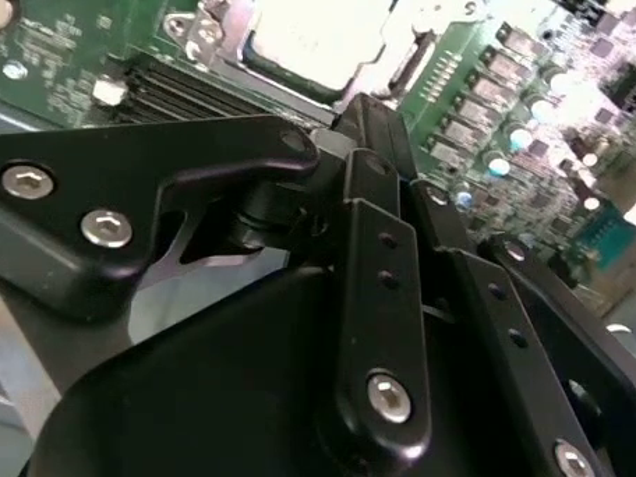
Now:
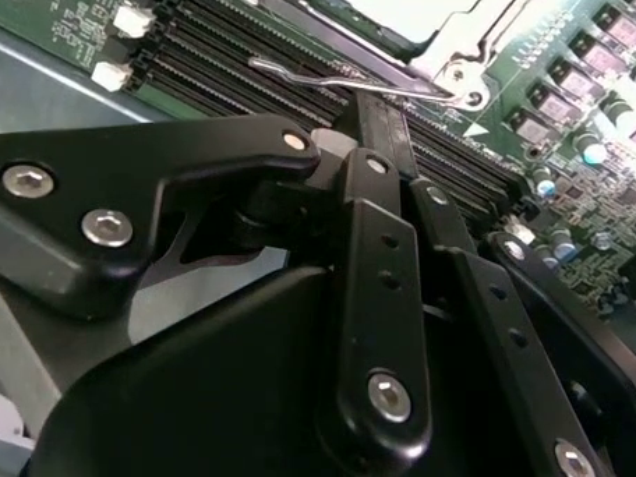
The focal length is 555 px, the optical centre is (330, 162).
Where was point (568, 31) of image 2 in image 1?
[461, 69]
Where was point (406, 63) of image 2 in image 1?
[331, 106]
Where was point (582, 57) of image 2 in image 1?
[473, 90]
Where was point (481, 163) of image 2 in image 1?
hidden
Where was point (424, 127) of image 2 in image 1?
hidden
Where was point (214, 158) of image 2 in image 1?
on the gripper
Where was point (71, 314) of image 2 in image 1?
on the gripper
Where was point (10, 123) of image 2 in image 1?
hidden
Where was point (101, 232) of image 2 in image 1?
on the gripper
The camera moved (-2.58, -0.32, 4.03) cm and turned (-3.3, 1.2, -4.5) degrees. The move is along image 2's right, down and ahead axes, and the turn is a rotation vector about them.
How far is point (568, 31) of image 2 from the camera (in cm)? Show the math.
Match in image 1: (461, 69)
Lens distortion: small
Without the rotation = (461, 69) rotated by (3.3, -1.2, 4.5) degrees = (458, 47)
Disparity in x = 458 - 568 = -110 px
Pixels from centre = 458 - 330 = 128 px
Depth = (focal length * move right - pixels from centre * move ahead) / disparity = (555 * (-2.58) - 128 * 4.03) / (-110) = (-1431.9 - 515.84) / (-110) = -1947.74 / (-110) = 17.7 cm
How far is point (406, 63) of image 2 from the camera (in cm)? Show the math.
Match in image 1: (331, 106)
Lens distortion: small
Without the rotation = (331, 106) rotated by (3.3, -1.2, 4.5) degrees = (325, 73)
Disparity in x = 325 - 406 = -81 px
Pixels from centre = 325 - 330 = -5 px
Depth = (focal length * move right - pixels from centre * move ahead) / disparity = (555 * (-2.58) - (-5) * 4.03) / (-81) = (-1431.9 - (-20.15)) / (-81) = -1411.75 / (-81) = 17.4 cm
